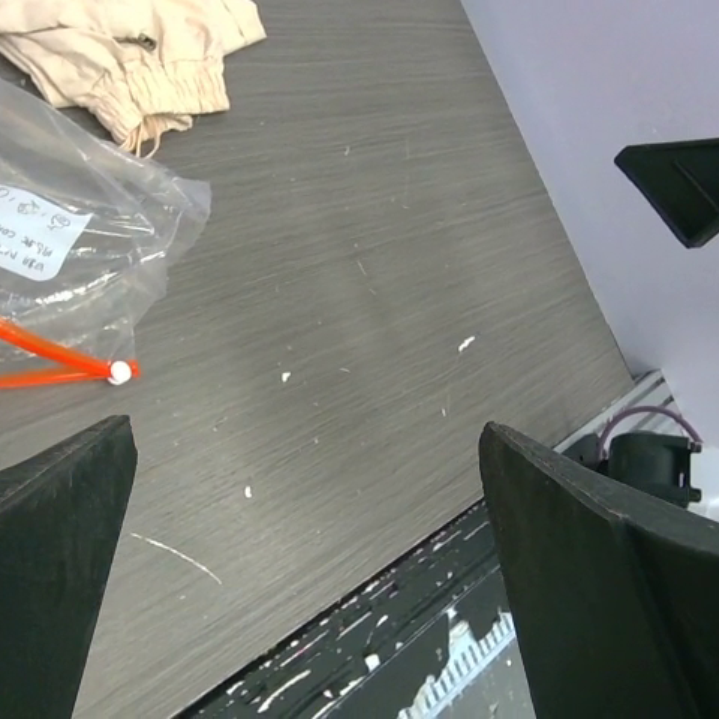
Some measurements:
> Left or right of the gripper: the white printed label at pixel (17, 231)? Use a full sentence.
The white printed label is positioned to the gripper's left.
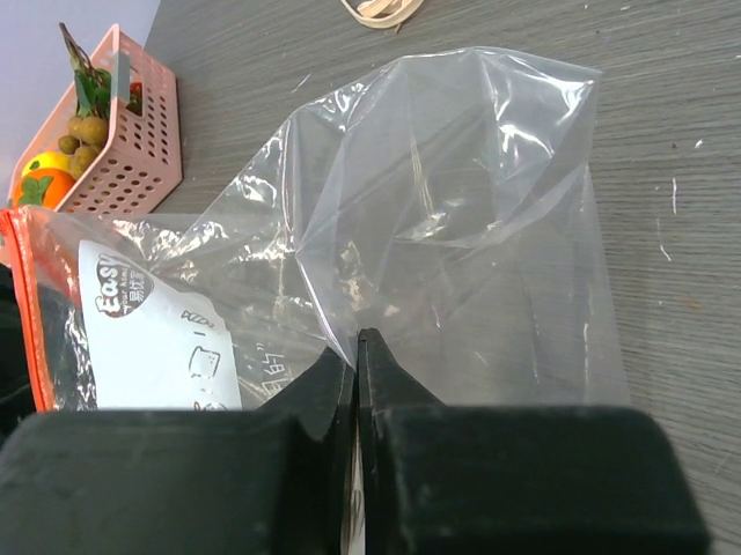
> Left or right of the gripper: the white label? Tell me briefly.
The white label is positioned to the gripper's left.
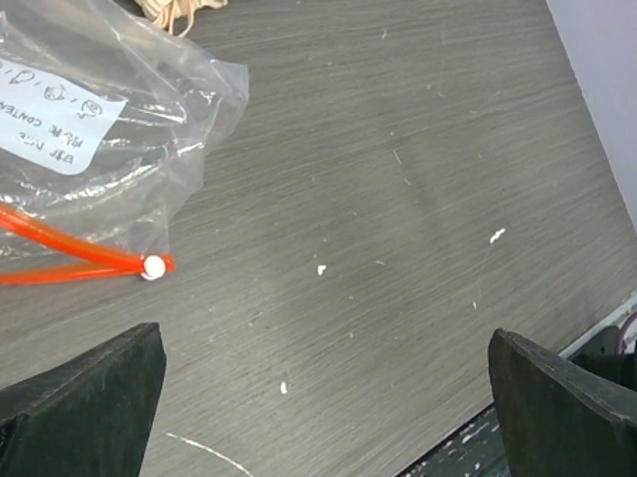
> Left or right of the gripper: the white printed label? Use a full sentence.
The white printed label is positioned to the gripper's left.
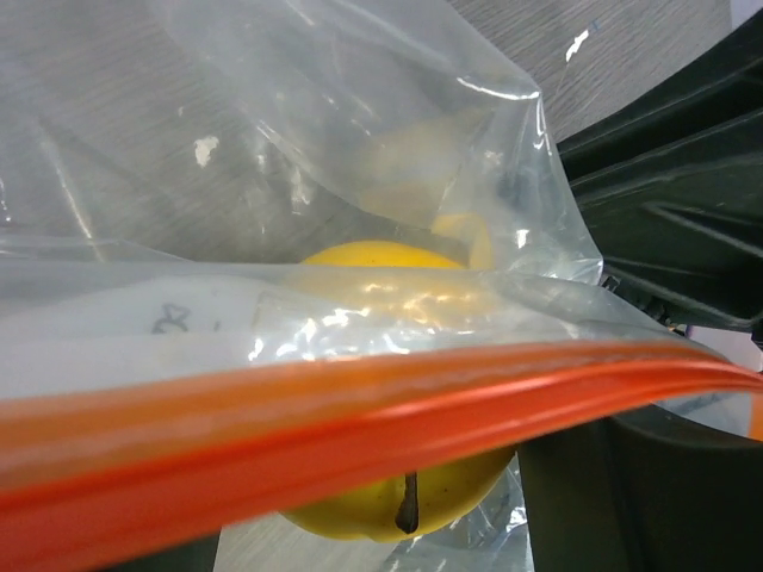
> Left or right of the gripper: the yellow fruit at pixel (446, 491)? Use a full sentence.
The yellow fruit at pixel (446, 491) is positioned to the gripper's right.
